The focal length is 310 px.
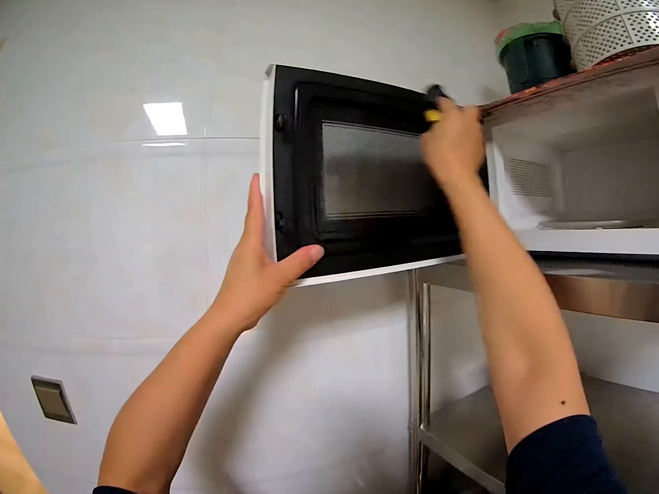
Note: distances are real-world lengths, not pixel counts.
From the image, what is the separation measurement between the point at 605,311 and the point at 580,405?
99mm

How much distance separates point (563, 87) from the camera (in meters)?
0.28

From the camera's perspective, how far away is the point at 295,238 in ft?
1.03

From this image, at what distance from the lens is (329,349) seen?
522 mm

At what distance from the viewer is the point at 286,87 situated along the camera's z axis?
296 millimetres

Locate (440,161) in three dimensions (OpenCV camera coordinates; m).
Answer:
(0.124, -0.098, 0.320)

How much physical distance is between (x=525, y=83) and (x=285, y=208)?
15.98 inches

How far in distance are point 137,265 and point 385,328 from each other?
1.469 feet

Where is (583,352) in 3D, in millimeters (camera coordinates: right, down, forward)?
(598, 272, 514)

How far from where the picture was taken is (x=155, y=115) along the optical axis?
4.107 ft

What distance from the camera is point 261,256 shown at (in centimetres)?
28.7

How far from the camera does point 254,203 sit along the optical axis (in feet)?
1.02

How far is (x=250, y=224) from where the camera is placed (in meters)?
0.30

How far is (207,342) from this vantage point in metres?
0.25

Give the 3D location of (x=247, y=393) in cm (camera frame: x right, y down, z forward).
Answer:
(-15.0, 25.1, 47.2)
